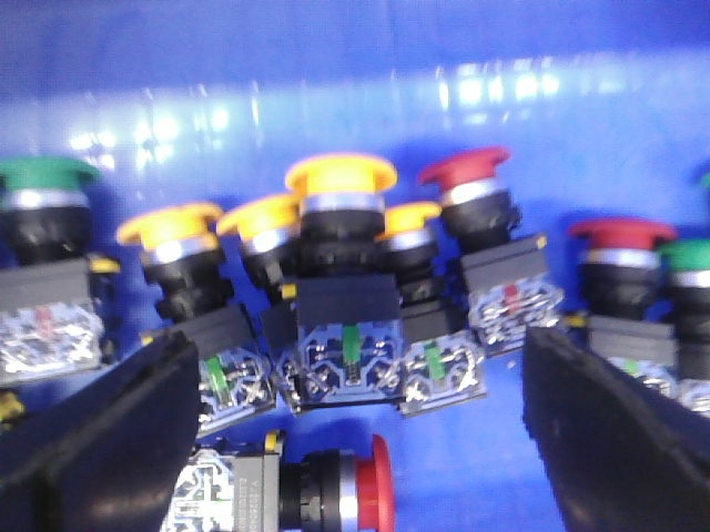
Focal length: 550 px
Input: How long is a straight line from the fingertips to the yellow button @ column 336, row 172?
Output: About 8.3 centimeters
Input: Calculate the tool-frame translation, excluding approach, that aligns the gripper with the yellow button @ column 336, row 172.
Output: Left by 0.5 centimeters; up by 3.1 centimeters
